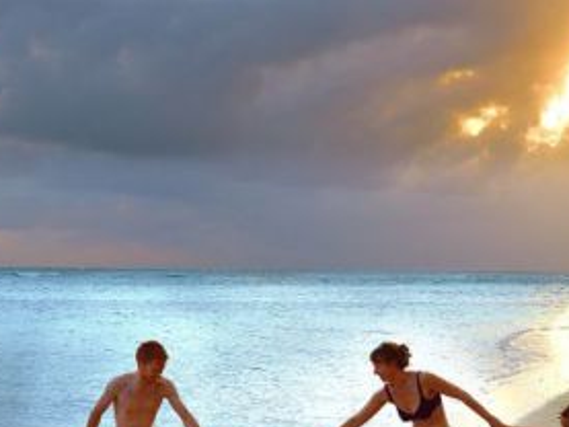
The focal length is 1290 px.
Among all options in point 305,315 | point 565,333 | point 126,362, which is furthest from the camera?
point 305,315

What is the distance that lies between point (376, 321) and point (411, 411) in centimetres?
5567

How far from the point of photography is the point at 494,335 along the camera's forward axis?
50.6 m

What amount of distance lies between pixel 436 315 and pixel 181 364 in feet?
123

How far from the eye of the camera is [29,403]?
2751cm

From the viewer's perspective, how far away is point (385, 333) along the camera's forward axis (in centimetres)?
5396

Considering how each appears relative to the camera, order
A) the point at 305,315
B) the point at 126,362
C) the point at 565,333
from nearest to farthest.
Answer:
the point at 126,362
the point at 565,333
the point at 305,315

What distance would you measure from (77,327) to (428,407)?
52775 mm

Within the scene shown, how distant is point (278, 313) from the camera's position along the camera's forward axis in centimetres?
7935

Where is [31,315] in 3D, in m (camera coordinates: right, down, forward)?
(-14.84, 5.96, 75.72)

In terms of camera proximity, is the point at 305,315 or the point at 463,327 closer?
the point at 463,327

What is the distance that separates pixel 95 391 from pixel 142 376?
1981cm

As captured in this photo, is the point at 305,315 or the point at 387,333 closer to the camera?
the point at 387,333

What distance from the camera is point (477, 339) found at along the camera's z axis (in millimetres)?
47849

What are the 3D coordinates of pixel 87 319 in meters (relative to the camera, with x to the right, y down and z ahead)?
(-10.94, 5.84, 71.66)

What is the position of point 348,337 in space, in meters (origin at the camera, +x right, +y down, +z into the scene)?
(2.46, 4.83, 51.26)

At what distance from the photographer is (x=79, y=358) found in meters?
41.1

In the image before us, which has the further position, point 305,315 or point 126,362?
point 305,315

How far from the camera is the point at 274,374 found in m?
33.8

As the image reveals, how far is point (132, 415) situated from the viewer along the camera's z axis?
11274 mm

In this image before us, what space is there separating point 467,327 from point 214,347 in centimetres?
1647

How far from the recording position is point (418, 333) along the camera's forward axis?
53.0 metres

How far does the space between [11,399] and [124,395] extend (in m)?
17.8
